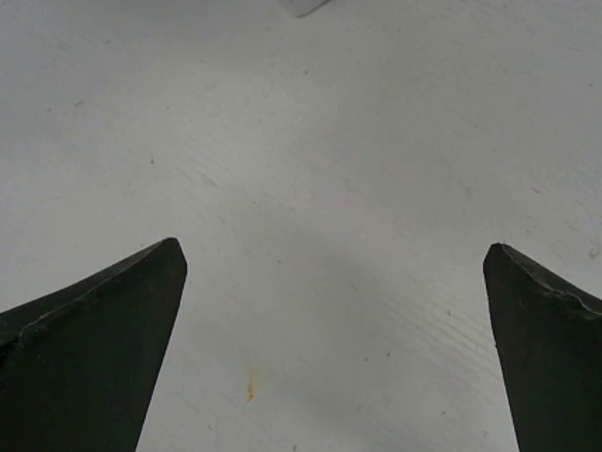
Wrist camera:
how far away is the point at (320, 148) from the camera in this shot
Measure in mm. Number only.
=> 297
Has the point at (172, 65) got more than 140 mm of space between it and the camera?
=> Yes
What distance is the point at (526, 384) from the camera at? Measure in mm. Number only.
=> 114
